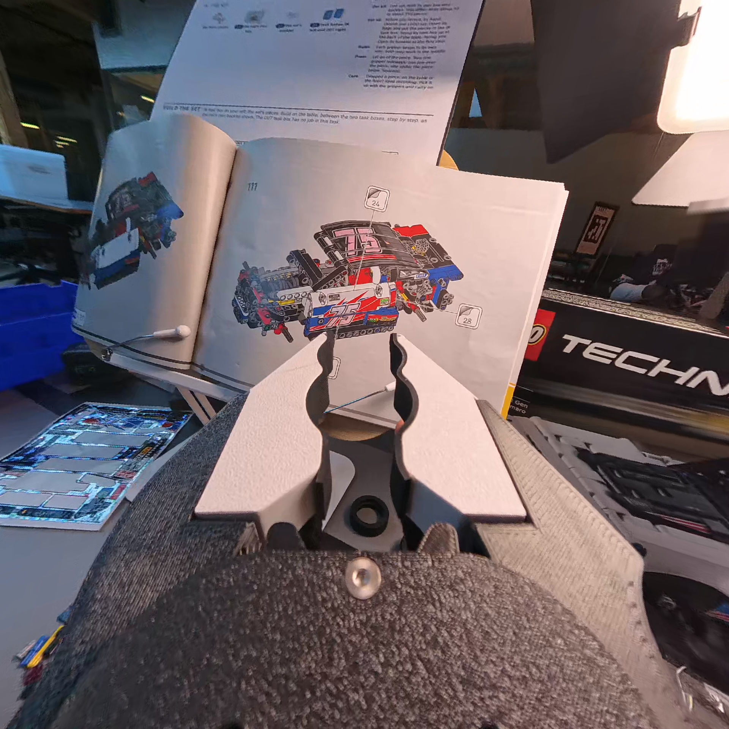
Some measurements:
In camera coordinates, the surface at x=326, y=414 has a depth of 24 cm.
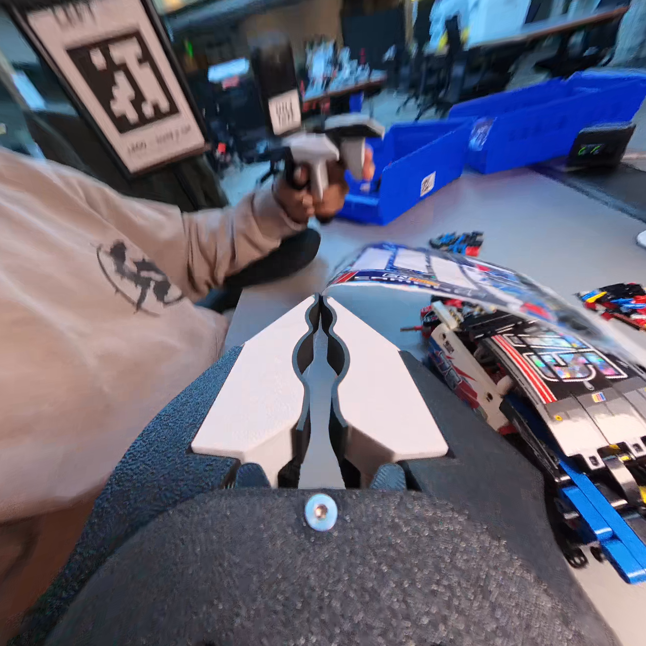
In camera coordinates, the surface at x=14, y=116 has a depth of 389 cm.
